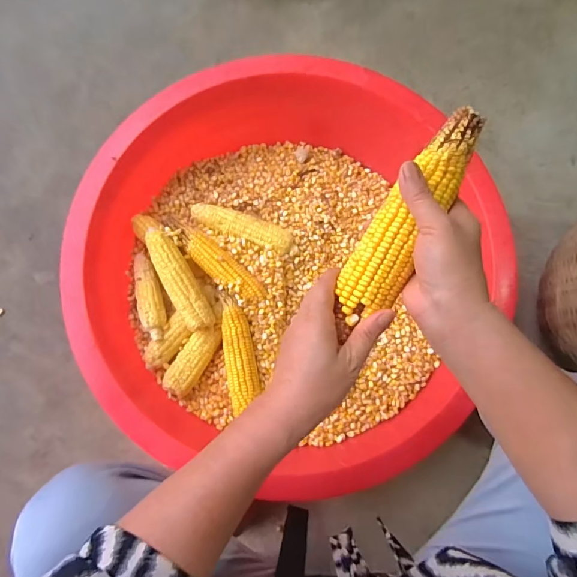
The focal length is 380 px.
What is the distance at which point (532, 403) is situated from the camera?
24.8 cm

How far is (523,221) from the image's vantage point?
79.8 cm

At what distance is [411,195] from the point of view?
28.4 centimetres

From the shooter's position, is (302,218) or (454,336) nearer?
(454,336)

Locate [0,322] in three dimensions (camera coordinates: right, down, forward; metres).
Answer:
(-0.563, 0.066, 0.733)

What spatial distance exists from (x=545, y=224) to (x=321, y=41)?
0.63 metres

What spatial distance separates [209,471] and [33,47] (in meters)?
0.97

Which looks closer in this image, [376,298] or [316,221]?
[376,298]

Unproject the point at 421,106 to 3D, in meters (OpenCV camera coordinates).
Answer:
(0.228, -0.311, 0.641)

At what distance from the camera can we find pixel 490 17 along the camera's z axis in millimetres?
871

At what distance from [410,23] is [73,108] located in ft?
2.56

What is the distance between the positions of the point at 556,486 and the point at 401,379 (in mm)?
386

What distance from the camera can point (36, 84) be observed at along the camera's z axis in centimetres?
80.3

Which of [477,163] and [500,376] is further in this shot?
[477,163]

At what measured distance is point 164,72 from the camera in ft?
2.69

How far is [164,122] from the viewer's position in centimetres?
63.4

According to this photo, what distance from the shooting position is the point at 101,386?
21.48 inches

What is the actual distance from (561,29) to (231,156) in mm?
820

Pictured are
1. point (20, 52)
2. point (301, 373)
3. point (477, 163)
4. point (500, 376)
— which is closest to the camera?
point (500, 376)

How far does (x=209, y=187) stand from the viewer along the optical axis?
727mm

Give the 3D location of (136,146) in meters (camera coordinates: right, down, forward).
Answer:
(-0.252, -0.235, 0.621)

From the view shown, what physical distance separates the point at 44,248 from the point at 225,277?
428 mm

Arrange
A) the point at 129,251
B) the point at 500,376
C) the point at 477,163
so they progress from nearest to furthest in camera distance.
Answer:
the point at 500,376, the point at 477,163, the point at 129,251
